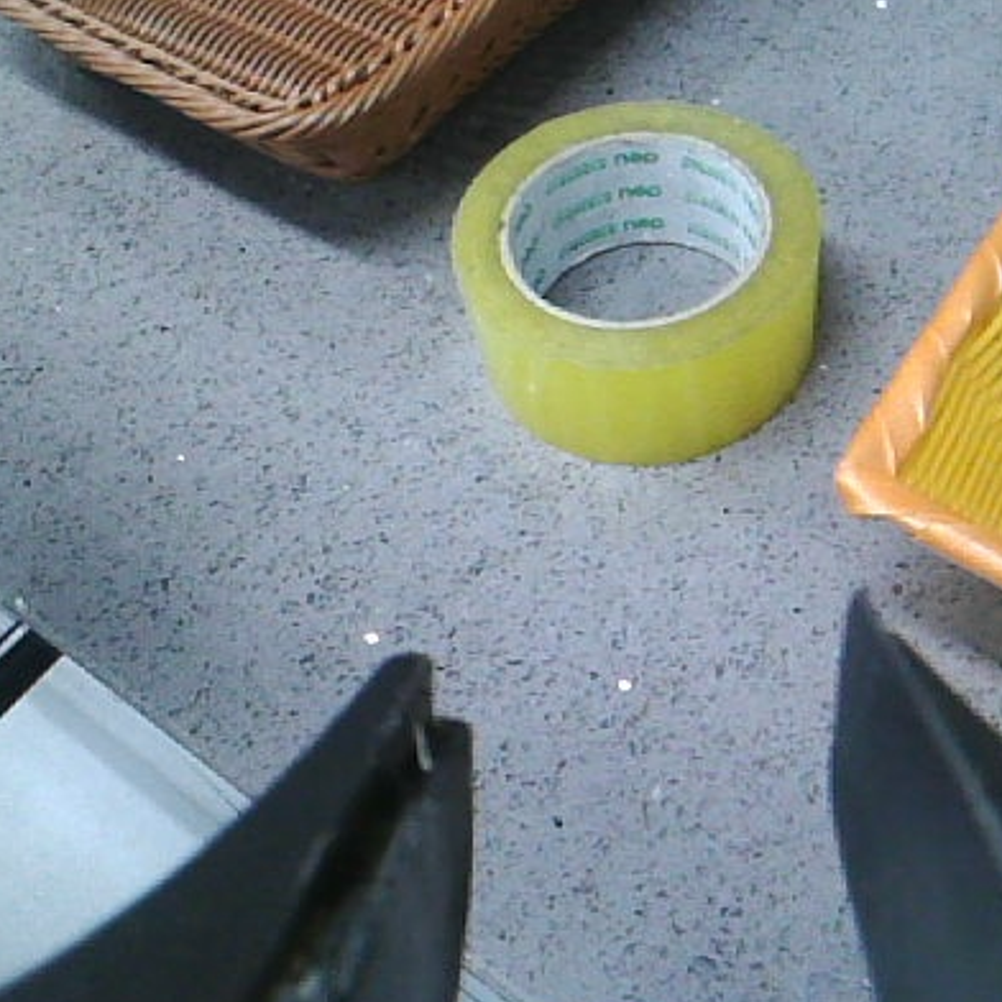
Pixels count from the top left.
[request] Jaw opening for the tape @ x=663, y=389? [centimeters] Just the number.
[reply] 10.3
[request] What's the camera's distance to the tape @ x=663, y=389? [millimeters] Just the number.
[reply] 352
